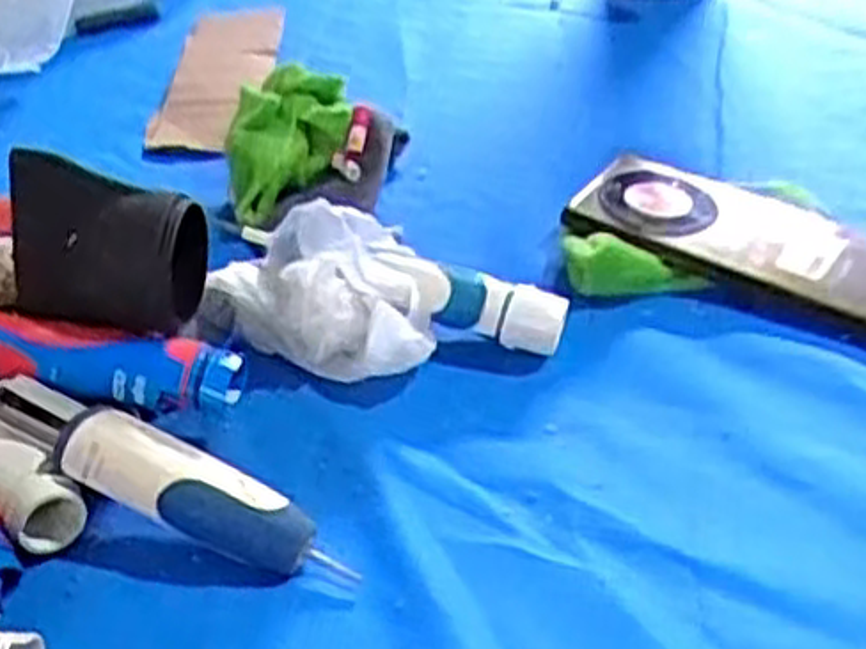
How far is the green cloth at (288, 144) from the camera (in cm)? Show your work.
Endpoints: (274, 68), (274, 214)
Actual size ≈ 8.1 cm
Apparent size = 214 − 68 = 146 px
Focal length ≈ 1190 px
Depth = focal length × actual size ÷ apparent size = 1190 × 8.1 ÷ 146 = 66.0 cm
